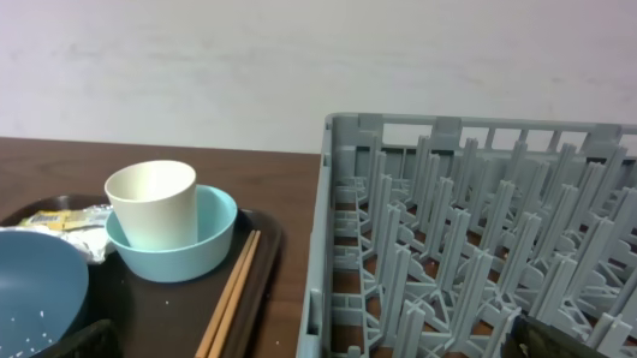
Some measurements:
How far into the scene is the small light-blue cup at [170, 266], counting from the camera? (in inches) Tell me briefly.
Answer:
Somewhere near 13.2 inches.
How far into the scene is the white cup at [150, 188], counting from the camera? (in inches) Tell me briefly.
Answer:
Somewhere near 14.2 inches.
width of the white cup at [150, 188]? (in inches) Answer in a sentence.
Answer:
I'd say 2.6 inches.
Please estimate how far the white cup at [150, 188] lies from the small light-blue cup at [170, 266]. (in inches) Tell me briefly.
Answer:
approx 3.1 inches
